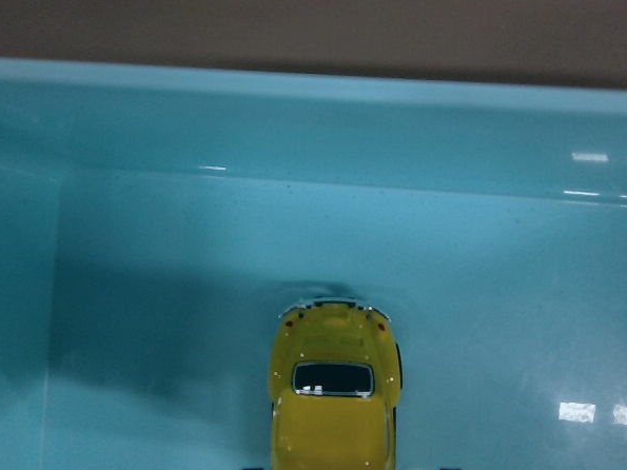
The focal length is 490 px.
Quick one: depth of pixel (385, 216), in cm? It's roughly 18.8 centimeters from the lens.
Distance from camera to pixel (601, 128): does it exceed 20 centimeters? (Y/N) N
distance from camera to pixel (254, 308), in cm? Around 19.2 centimeters.
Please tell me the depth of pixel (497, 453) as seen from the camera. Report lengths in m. Maybe 0.184 meters.
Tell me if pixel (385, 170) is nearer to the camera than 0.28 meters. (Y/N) Y
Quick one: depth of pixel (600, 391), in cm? That's 18.2 centimeters.
